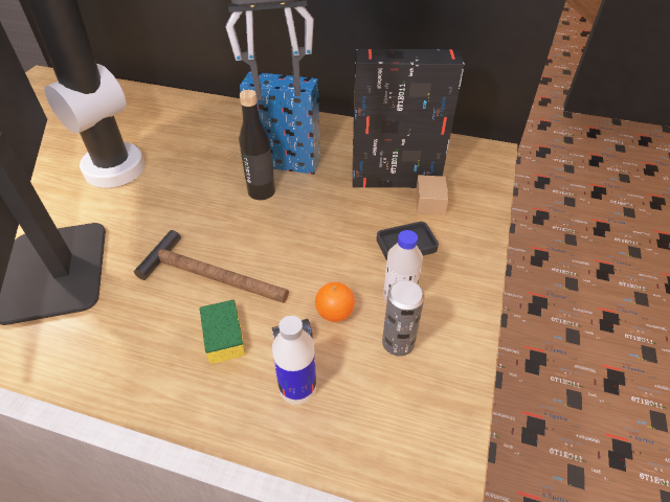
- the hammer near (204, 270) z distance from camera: 90.1 centimetres
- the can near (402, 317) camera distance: 72.4 centimetres
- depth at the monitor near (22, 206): 78.4 centimetres
